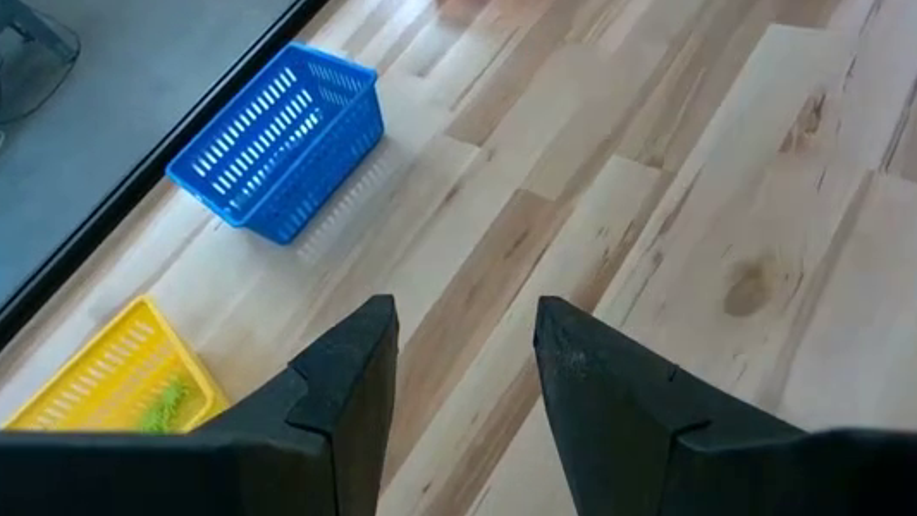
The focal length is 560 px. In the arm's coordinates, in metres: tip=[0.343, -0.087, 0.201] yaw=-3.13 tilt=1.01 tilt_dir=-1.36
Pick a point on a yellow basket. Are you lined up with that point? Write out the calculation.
Yellow basket: pixel (98, 396)
Spot straight below the gripper: (577, 508)
Gap right in the image ≈ -0.302 m
Gap up in the image ≈ 0.080 m
Image right, in the arm's axes = (cos(yaw), sin(yaw)) = (cos(-3.13), sin(-3.13)) = (-1.000, -0.012)
Image up, in the arm's axes = (-sin(yaw), cos(yaw)) = (0.012, -1.000)
Move = gap right · image right + gap up · image up = -0.302 · (-1.000, -0.012) + 0.080 · (0.012, -1.000) = (0.303, -0.076) m
Target = tip + move = (0.343, -0.087) + (0.303, -0.076) = (0.646, -0.163) m
Distance to move = √(0.303² + (-0.076)²) = 0.312 m
Lined up (within 0.02 m)? 0.312 ≥ 0.02, so no
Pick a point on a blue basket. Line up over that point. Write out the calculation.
Blue basket: pixel (277, 148)
Spot straight below the gripper: (577, 508)
Gap right in the image ≈ -0.210 m
Gap up in the image ≈ 0.296 m
Image right, in the arm's axes = (cos(yaw), sin(yaw)) = (cos(-3.13), sin(-3.13)) = (-1.000, -0.012)
Image up, in the arm's axes = (-sin(yaw), cos(yaw)) = (0.012, -1.000)
Move = gap right · image right + gap up · image up = -0.210 · (-1.000, -0.012) + 0.296 · (0.012, -1.000) = (0.214, -0.293) m
Target = tip + move = (0.343, -0.087) + (0.214, -0.293) = (0.557, -0.380) m
Distance to move = √(0.214² + (-0.293)²) = 0.363 m
Lined up already (within 0.02 m)? 0.363 ≥ 0.02, so no
